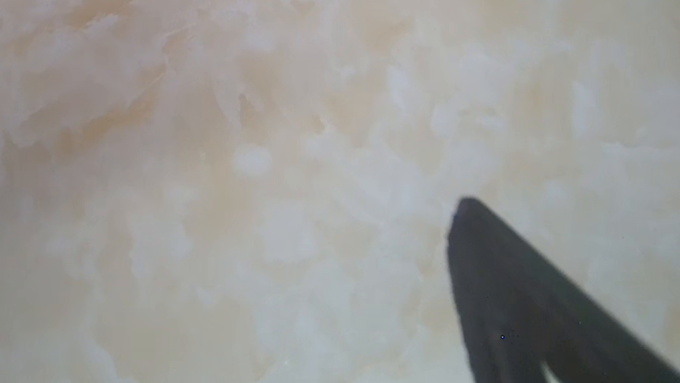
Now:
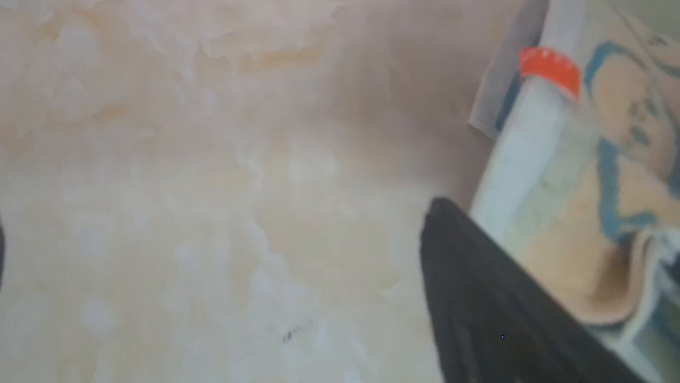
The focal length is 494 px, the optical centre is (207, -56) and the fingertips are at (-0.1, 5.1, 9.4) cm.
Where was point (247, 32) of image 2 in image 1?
[63, 102]
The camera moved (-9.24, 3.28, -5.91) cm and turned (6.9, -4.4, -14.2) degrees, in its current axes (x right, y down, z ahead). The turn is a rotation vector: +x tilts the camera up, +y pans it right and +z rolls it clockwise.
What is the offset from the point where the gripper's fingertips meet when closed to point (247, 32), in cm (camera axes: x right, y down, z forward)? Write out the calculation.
In image 1: (63, 102)
Lens distortion: small
Corrected for the turn = (63, 102) rotated by (-6.9, 4.4, 14.2) degrees = (56, 128)
Parallax in x = 56 - 247 = -191 px
Pixels from centre = 56 - 207 = -151 px
Depth = (focal length * move right - pixels from centre * move ahead) / parallax = (494 * (-9.24) - (-151) * (-5.91)) / (-191) = (-4564.56 - 892.41) / (-191) = -5456.97 / (-191) = 28.6 cm
Right of the camera ≈ 2.3 cm
Down from the camera ≈ 4.8 cm
From the fingertips = (right, down, depth) - fingertips = (2.3, 4.8, 28.6) - (-0.1, 5.1, 9.4) = (2.4, -0.3, 19.2) cm
Between the fingers? no
